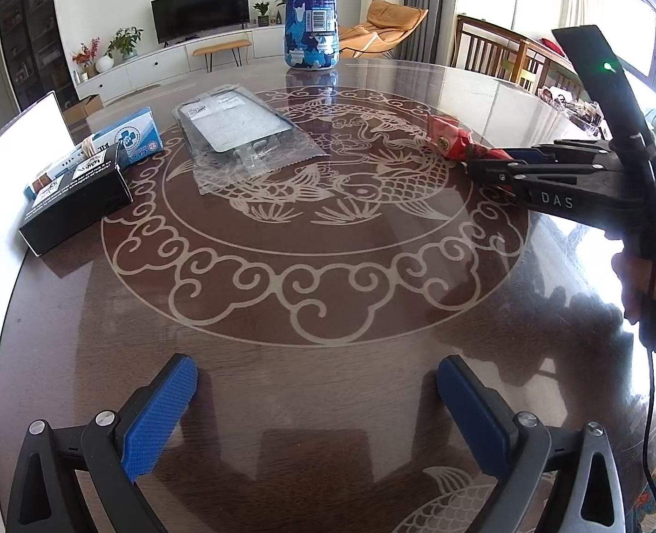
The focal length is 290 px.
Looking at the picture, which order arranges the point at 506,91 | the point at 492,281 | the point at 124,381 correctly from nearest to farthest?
the point at 124,381, the point at 492,281, the point at 506,91

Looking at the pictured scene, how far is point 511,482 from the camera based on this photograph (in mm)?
41

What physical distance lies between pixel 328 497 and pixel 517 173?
0.212m

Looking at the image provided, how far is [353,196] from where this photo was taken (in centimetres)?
17.8

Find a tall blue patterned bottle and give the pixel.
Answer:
(310, 13)

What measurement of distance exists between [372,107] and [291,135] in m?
0.123

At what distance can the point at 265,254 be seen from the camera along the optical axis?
0.485 ft

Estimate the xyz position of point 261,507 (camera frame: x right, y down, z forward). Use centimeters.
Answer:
(-2.3, 8.9, 7.7)

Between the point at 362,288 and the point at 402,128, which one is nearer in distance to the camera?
the point at 362,288

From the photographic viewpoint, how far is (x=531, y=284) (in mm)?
142

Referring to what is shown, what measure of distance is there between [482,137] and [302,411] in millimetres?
307

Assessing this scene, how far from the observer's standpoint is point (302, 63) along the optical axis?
0.356 m

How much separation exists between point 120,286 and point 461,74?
65.4 centimetres

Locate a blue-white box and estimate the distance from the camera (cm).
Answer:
(131, 137), 18.8 cm

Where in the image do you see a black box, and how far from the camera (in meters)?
(75, 204), 0.143 meters

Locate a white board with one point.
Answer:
(5, 148)

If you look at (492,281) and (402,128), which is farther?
(402,128)

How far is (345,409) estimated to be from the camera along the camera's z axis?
10.3 cm

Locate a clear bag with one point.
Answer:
(239, 138)

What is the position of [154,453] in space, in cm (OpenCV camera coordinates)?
(-5.3, 5.8, 6.3)

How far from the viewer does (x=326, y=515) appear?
0.076m

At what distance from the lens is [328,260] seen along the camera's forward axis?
0.481ft
